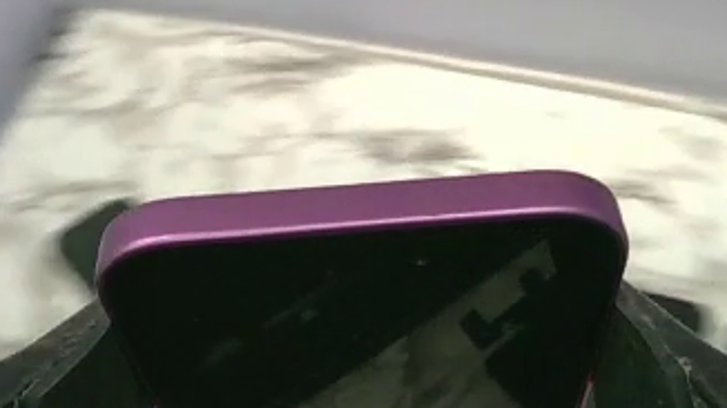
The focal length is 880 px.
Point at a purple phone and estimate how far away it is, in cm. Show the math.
Pixel: (366, 357)
Edge pixels: (155, 398), (591, 366)
Size in pixels = √((591 − 155)² + (398 − 366)²) = 437 px
Actual size ≈ 6.6 cm
Distance = focal length × actual size ÷ size in pixels = 880 × 6.6 ÷ 437 = 13.3 cm
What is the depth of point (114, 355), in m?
0.122
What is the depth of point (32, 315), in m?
0.691
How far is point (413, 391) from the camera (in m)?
0.135
